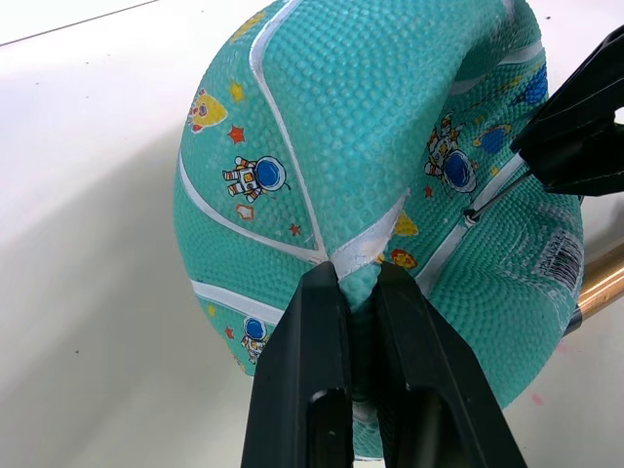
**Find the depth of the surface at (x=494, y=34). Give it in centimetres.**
It's about 11.4 cm away.

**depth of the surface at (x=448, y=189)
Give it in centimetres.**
I'd estimate 14.5 cm.

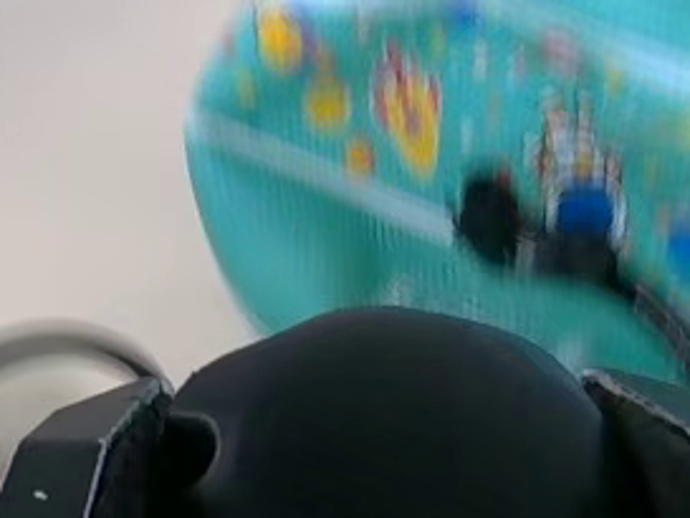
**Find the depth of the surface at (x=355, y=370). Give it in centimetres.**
It's about 8.7 cm away.

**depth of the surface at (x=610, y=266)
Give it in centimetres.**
I'd estimate 22.9 cm.

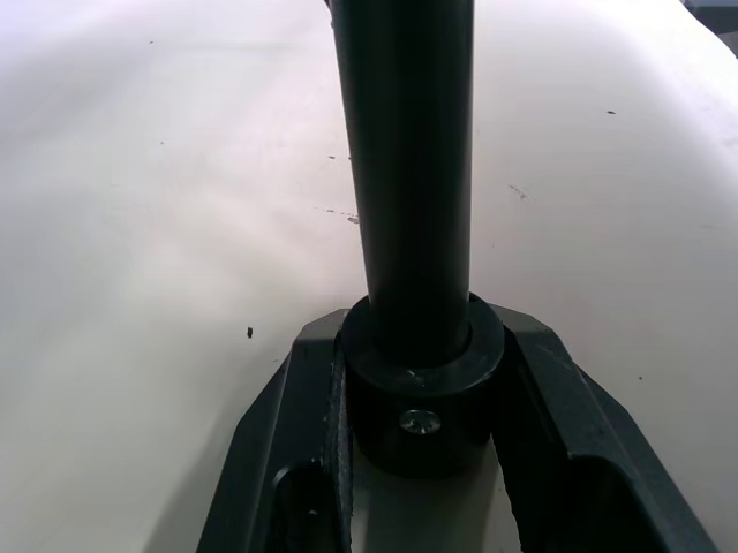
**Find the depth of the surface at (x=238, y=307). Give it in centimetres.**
It's about 11.8 cm away.

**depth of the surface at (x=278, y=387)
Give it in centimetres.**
I'd estimate 6.8 cm.

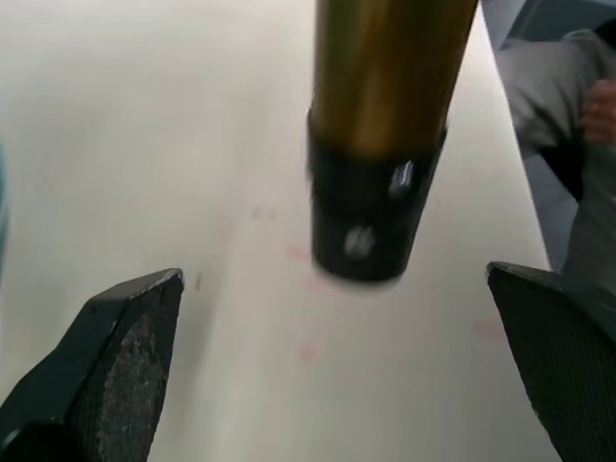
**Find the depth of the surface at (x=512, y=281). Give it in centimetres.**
It's about 9.4 cm away.

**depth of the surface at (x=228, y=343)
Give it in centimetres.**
I'd estimate 17.9 cm.

